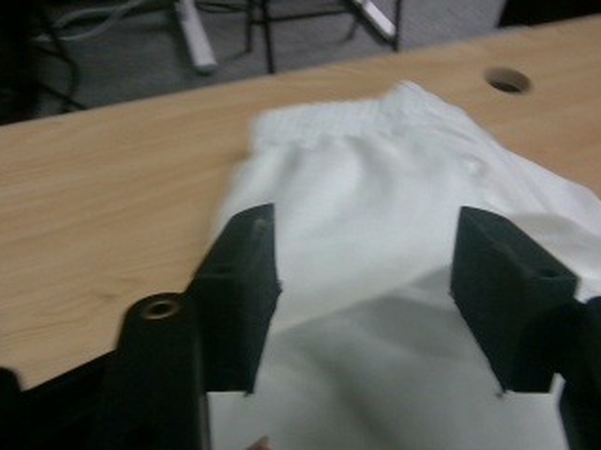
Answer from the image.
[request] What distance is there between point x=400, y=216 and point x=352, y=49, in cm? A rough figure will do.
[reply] 148 centimetres
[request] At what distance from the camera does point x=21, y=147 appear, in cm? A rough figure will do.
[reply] 35 centimetres
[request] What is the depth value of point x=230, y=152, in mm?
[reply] 349 millimetres
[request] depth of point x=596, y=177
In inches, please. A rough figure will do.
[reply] 13 inches
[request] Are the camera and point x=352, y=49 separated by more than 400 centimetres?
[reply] no
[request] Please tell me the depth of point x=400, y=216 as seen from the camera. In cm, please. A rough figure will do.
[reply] 30 centimetres
